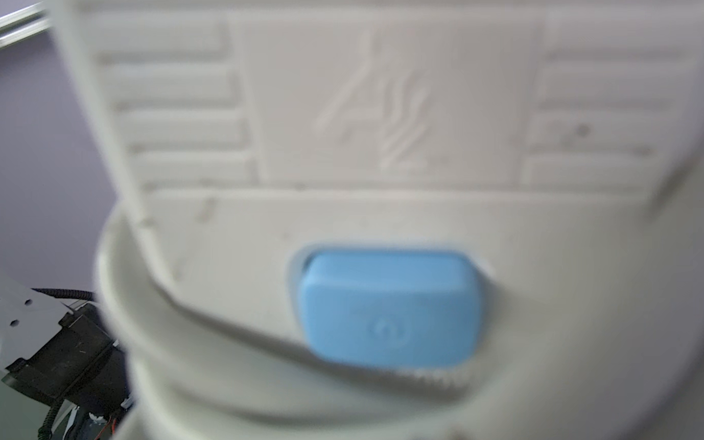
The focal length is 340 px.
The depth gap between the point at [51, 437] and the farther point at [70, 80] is 3 inches.
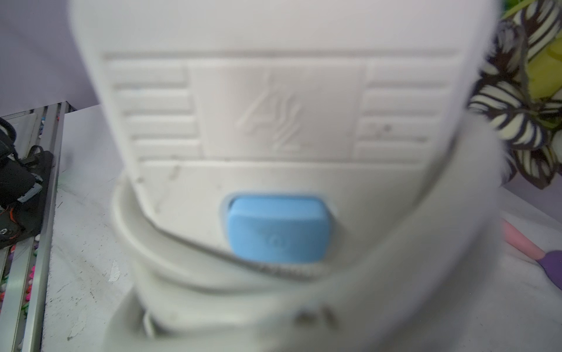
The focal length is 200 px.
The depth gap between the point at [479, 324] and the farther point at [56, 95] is 12 inches.
